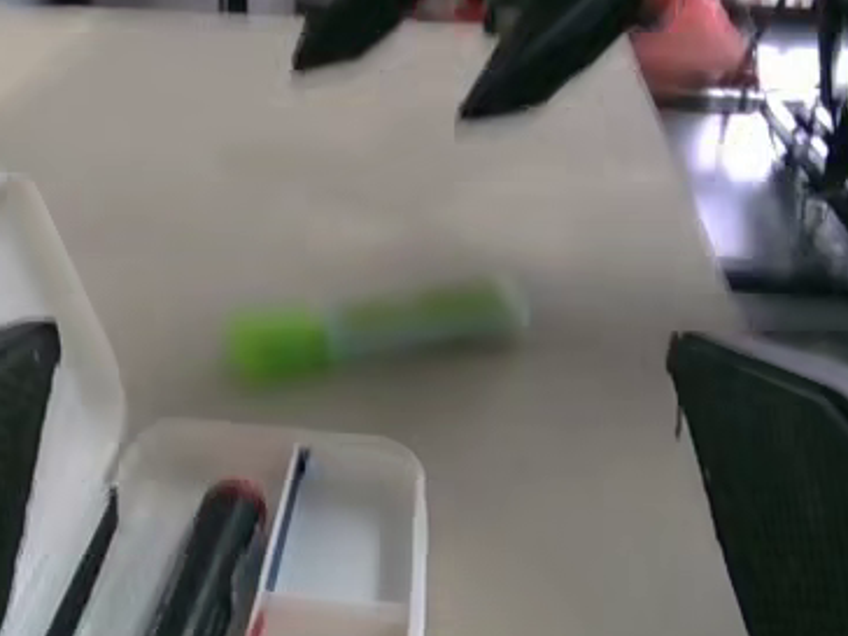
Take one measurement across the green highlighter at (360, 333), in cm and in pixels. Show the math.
Physical span ≈ 11.2 cm
Opposite edges: (227, 352), (526, 310)
Apparent span = √((526 − 227)² + (352 − 310)²) = 302 px
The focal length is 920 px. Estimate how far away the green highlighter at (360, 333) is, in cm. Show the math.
Distance from the camera = focal length × physical span ÷ apparent span = 920 × 11.2 ÷ 302 = 34.1 cm
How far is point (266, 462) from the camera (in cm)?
27.4
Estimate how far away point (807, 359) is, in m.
0.083
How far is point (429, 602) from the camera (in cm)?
22.9
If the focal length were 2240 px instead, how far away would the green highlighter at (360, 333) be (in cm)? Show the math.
Distance from the camera = focal length × physical span ÷ apparent span = 2240 × 11.2 ÷ 302 = 83.1 cm
